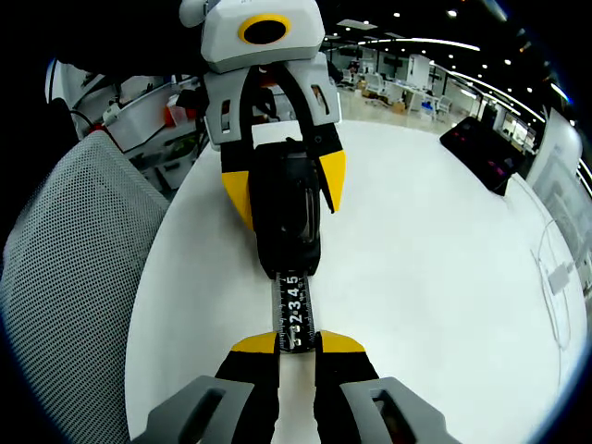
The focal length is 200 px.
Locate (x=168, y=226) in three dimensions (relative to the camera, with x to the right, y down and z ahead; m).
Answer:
(-0.155, -0.011, 0.202)

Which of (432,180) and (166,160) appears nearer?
(432,180)

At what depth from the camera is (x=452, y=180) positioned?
0.826 ft

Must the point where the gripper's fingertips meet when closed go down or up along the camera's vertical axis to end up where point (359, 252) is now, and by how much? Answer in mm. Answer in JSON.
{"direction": "up", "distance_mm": 47}

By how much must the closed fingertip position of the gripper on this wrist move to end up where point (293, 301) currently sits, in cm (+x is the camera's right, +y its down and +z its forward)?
(-0.6, -1.7, 0.4)

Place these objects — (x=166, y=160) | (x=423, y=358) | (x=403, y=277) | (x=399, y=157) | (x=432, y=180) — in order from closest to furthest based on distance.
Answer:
(x=423, y=358) → (x=403, y=277) → (x=432, y=180) → (x=399, y=157) → (x=166, y=160)

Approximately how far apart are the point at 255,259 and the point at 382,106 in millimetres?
3971

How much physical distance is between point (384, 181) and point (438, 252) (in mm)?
120

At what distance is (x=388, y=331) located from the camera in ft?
0.40

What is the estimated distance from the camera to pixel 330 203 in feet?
0.49

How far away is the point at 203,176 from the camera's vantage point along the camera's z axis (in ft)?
0.89

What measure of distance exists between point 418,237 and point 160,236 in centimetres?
28.9

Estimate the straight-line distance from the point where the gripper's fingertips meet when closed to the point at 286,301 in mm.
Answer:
21

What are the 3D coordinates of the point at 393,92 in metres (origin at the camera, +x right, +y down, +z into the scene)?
(1.863, -2.747, 2.690)

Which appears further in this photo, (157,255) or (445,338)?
(157,255)

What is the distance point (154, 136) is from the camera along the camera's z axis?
0.82 m

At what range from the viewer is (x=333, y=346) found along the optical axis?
0.08 meters

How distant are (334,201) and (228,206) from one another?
12.9 cm

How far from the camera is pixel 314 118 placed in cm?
12.1

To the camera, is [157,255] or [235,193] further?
[157,255]

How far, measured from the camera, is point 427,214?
0.20 m

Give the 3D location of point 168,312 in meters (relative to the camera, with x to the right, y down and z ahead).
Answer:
(-0.111, 0.066, 0.134)

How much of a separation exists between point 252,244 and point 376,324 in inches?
4.99

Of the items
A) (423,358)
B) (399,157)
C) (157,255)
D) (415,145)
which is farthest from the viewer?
(415,145)

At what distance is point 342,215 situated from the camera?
7.78 inches

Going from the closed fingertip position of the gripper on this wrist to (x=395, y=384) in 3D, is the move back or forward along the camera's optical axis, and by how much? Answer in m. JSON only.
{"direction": "back", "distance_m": 0.077}

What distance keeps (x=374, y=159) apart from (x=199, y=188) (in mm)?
269
